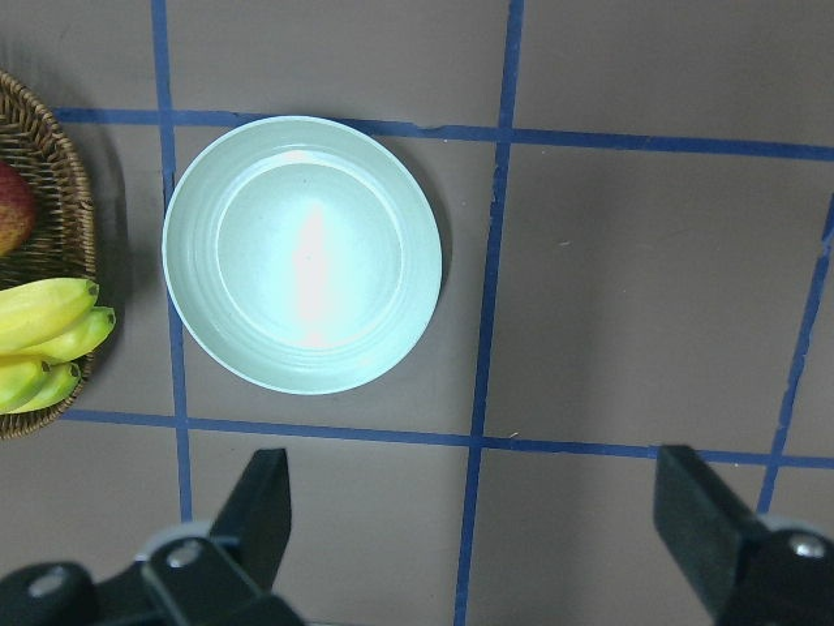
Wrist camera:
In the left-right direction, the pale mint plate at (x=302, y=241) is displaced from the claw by 4.3 inches left.
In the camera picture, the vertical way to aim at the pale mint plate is up.
